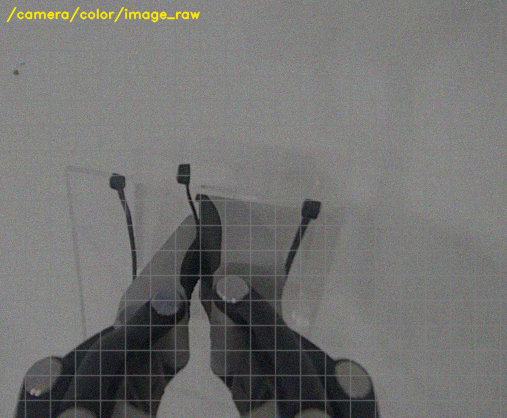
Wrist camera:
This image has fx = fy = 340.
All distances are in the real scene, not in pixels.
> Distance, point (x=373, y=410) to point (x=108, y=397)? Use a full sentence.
Point (x=108, y=397) lies at a distance from point (x=373, y=410) of about 5.5 centimeters.
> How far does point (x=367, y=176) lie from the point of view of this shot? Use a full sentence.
Point (x=367, y=176) is at a depth of 12.8 centimeters.
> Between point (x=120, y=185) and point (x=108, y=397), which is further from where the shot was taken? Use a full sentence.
Between point (x=108, y=397) and point (x=120, y=185), the more distant from the lens is point (x=120, y=185).
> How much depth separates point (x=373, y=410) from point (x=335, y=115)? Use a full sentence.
How much farther point (x=335, y=115) is than point (x=373, y=410) from the camera: 5.3 centimeters.
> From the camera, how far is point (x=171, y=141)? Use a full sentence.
The scene depth at point (x=171, y=141) is 13.4 centimeters.
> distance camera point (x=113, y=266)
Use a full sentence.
In camera coordinates, point (x=113, y=266) has a depth of 16.3 centimeters.
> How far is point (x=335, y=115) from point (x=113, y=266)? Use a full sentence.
As the crow flies, point (x=335, y=115) to point (x=113, y=266) is 13.1 centimeters.
